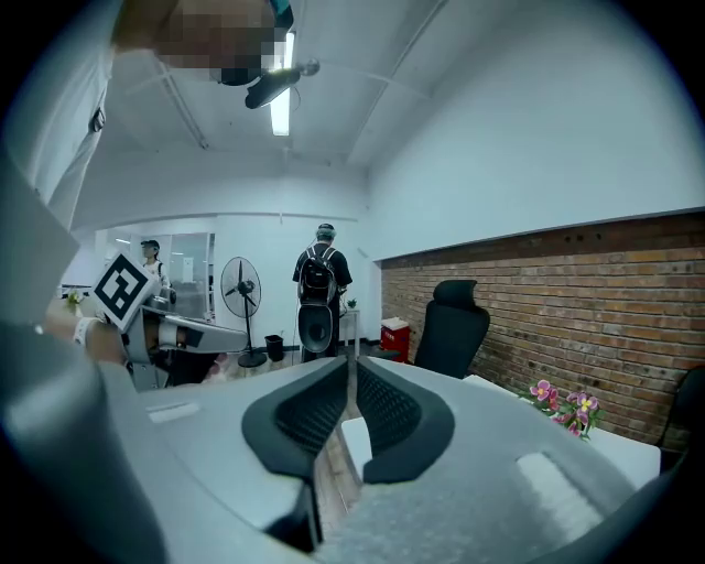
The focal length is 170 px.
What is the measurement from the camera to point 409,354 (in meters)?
1.93

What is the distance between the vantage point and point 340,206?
2.56 meters

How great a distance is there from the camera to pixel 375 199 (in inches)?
96.44

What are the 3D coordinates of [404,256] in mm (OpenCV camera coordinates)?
(666, -263, 2022)

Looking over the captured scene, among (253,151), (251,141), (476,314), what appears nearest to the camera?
(476,314)

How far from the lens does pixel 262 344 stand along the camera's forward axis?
2254mm

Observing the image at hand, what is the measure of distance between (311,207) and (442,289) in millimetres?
2209

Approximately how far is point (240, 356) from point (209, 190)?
102.22 inches

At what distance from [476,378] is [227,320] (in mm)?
2864

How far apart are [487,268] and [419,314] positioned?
0.93 meters

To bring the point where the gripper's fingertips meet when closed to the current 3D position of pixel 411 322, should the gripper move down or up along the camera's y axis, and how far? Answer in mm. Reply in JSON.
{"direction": "down", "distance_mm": 494}

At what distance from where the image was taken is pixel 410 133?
4.915 ft

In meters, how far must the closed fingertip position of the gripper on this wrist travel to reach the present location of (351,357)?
2.43

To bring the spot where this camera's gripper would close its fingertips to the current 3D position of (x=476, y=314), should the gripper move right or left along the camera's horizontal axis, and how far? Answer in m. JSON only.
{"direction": "right", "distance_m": 0.673}

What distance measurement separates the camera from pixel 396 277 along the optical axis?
2.25 metres

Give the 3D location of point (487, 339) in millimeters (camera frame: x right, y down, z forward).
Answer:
(1011, 468, 997)

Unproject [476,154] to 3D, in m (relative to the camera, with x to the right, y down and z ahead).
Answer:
(0.893, -0.877, 0.865)

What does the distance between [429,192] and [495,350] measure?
1.44 metres

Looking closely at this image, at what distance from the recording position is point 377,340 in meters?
2.67

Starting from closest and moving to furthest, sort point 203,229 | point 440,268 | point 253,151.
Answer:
point 440,268
point 253,151
point 203,229

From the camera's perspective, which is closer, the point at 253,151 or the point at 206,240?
the point at 253,151

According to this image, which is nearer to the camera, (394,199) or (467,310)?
(467,310)

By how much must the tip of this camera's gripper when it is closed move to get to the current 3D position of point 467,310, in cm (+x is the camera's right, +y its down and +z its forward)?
(66.2, 13.4, 71.7)

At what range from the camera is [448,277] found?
1.39 metres

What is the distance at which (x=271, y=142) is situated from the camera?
2.01 m

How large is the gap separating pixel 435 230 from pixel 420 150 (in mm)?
900

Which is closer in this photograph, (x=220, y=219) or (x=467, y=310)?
(x=467, y=310)
